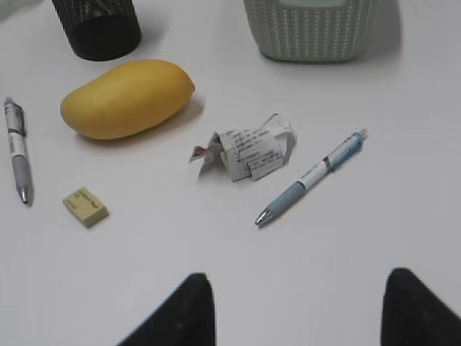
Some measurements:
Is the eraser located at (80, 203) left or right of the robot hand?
left

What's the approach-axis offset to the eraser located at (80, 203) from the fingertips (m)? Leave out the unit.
0.278

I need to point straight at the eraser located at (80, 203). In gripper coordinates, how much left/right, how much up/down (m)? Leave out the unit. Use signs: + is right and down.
(-0.174, 0.094)

